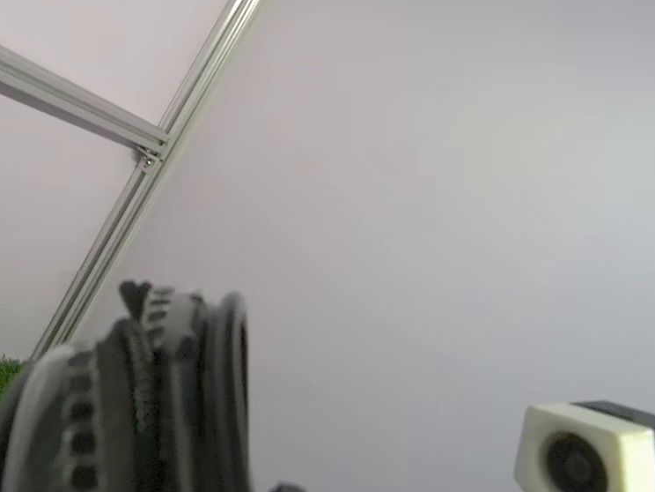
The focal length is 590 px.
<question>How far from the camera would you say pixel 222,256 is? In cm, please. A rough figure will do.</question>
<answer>86</answer>
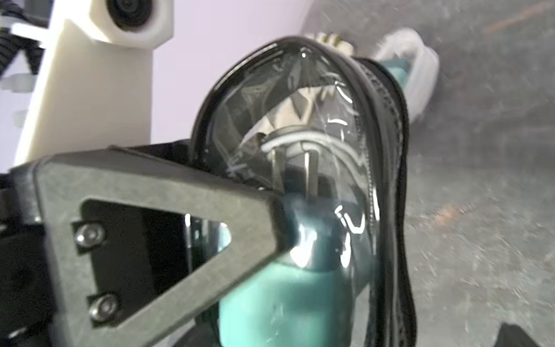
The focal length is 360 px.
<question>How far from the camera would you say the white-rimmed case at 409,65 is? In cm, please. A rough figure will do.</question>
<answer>32</answer>
